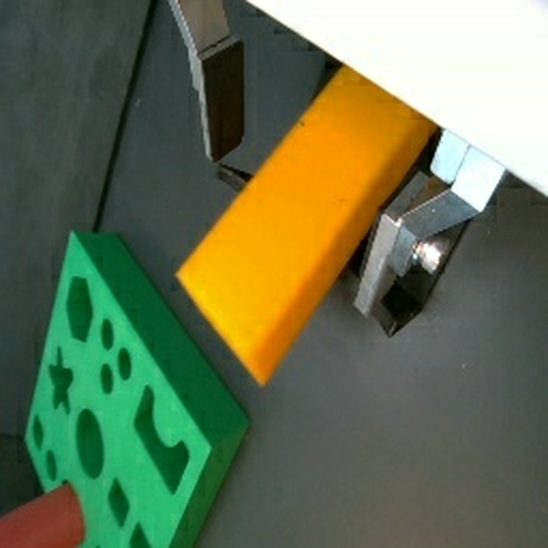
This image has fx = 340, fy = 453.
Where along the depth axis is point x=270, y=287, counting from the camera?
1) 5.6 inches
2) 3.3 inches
1) 5.6 inches
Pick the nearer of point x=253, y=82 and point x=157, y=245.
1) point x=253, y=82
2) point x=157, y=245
1) point x=253, y=82
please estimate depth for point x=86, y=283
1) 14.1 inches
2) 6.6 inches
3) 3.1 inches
1) 14.1 inches
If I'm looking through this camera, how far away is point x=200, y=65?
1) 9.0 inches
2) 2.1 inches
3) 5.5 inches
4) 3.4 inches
3) 5.5 inches
